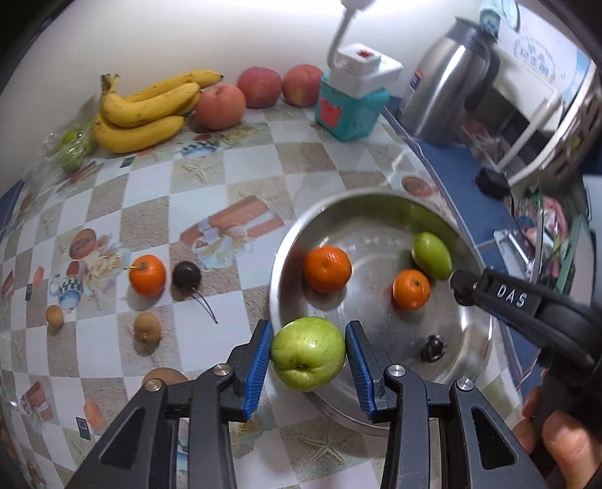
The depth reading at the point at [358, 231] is 232 mm.
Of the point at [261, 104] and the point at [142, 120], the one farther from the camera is the point at [261, 104].
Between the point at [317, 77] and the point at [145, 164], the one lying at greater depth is the point at [317, 77].
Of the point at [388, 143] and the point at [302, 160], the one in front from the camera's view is the point at [302, 160].
